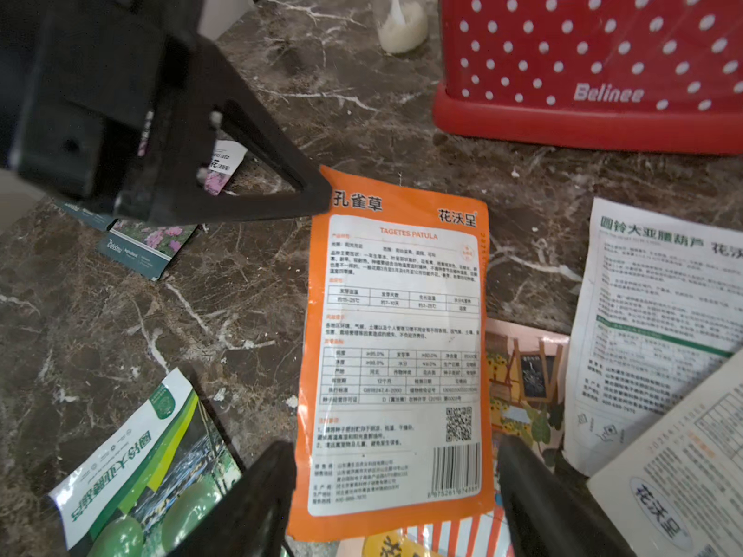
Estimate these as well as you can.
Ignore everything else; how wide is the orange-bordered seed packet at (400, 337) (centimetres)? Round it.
10 cm
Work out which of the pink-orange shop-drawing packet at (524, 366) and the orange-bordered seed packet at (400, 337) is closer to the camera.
the orange-bordered seed packet
